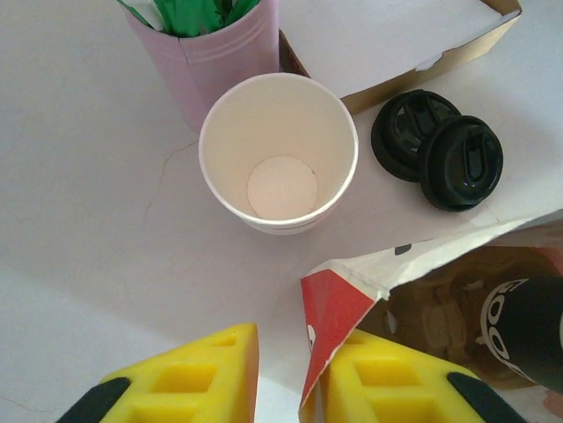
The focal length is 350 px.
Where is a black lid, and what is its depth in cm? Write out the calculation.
Location: (460, 159)
Opposite edges: (427, 197), (492, 132)
Size in the image = sqrt((492 - 427)^2 + (197 - 132)^2) = 92 px
Physical size: about 8.1 cm
Distance from the camera = focal length * physical size / size in the image = 350 * 8.1 / 92 = 30.8 cm
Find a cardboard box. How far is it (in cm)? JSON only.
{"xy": [478, 44], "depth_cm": 33.4}
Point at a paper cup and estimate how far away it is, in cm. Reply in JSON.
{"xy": [278, 140], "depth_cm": 26.5}
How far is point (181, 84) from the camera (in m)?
0.251
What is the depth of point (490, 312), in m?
0.250
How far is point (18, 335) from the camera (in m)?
0.312
